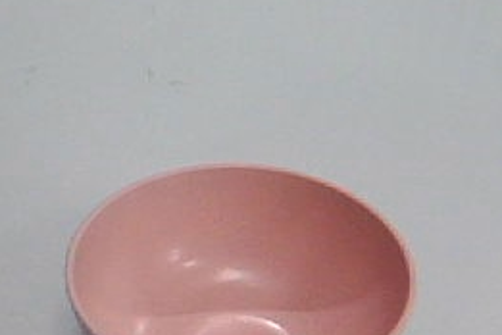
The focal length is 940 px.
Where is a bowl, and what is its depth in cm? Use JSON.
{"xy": [208, 258], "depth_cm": 41.7}
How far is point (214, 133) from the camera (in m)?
0.547
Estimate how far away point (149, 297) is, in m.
0.399
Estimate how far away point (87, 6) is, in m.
0.677
